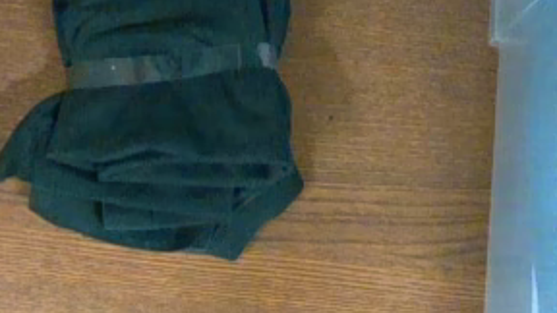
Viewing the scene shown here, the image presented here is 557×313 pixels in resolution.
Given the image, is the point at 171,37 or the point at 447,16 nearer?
the point at 171,37

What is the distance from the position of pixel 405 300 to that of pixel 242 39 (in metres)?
0.151

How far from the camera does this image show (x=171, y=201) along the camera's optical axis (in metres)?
0.285

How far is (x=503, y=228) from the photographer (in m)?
0.306

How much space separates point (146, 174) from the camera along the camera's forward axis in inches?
11.12

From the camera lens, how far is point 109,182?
286 mm

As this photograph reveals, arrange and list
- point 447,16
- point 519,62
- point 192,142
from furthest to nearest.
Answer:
point 447,16, point 519,62, point 192,142

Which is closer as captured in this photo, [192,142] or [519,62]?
[192,142]

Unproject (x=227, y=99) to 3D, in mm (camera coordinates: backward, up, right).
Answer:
(-286, 25, -23)

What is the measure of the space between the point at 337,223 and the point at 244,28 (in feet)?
0.351

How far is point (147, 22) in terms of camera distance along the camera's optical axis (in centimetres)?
29.5

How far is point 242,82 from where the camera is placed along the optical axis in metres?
0.289

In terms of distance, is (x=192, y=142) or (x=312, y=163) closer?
(x=192, y=142)

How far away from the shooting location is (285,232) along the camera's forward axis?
31.9cm

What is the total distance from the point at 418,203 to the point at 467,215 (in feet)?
0.084

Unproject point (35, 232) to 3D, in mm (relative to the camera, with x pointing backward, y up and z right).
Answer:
(-312, -39, -124)

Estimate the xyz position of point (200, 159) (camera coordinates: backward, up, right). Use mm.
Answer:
(-277, -2, -35)

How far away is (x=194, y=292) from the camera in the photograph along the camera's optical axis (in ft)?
1.021

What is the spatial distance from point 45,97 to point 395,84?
0.582 ft

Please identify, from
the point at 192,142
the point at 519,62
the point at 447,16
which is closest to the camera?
the point at 192,142

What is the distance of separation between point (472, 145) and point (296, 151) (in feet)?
0.300

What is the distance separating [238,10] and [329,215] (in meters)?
0.110

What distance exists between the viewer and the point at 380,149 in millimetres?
329
